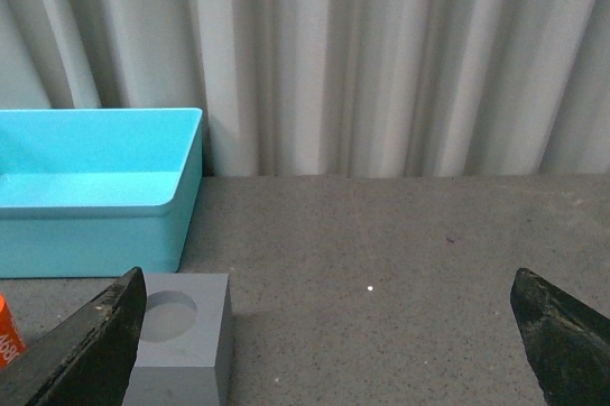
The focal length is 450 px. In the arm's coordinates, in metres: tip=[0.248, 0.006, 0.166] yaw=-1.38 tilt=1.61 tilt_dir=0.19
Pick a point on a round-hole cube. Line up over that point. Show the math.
Round-hole cube: pixel (187, 352)
Where the gripper would land: below the picture
Gap right in the picture ~ -0.079 m
Gap up in the picture ~ 0.136 m
Picture right, in the arm's axes = (cos(yaw), sin(yaw)) = (cos(-1.38), sin(-1.38)) = (0.190, -0.982)
Picture up, in the arm's axes = (-sin(yaw), cos(yaw)) = (0.982, 0.190)
Move = gap right * picture right + gap up * picture up = -0.079 * (0.190, -0.982) + 0.136 * (0.982, 0.190) = (0.119, 0.103) m
New position = tip + move = (0.248, 0.006) + (0.119, 0.103) = (0.367, 0.109) m
Length of the move = sqrt(0.119**2 + 0.103**2) = 0.157 m
Lined up to begin with (within 0.02 m)? 0.157 >= 0.02, so no
